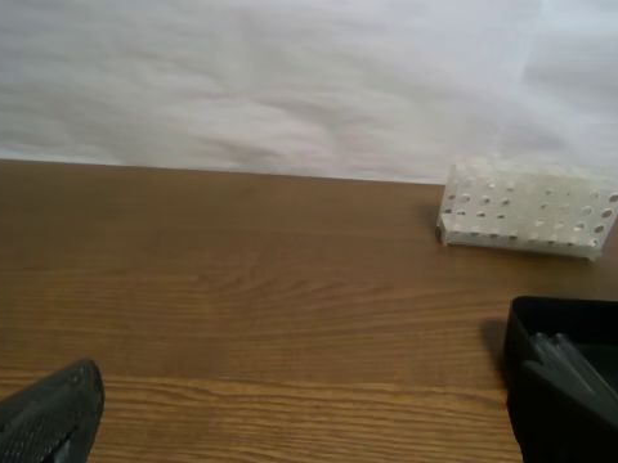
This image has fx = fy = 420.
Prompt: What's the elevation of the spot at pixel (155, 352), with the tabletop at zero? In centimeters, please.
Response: Its height is 0.0 cm.

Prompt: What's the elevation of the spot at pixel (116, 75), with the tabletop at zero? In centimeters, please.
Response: Its height is 12.9 cm.

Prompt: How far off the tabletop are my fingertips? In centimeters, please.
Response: The drop is 17.3 cm.

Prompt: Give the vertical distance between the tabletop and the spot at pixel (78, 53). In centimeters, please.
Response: It's 15.5 cm up.

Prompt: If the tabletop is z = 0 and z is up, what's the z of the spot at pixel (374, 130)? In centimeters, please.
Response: Its height is 7.5 cm.

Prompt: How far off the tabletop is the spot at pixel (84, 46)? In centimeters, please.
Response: Its height is 16.4 cm.

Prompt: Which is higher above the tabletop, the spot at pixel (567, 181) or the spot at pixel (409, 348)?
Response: It's the spot at pixel (567, 181).

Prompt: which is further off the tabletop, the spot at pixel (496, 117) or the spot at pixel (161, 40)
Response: The spot at pixel (161, 40) is higher.

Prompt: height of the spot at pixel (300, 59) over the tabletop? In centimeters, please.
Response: It's 16.4 cm up.

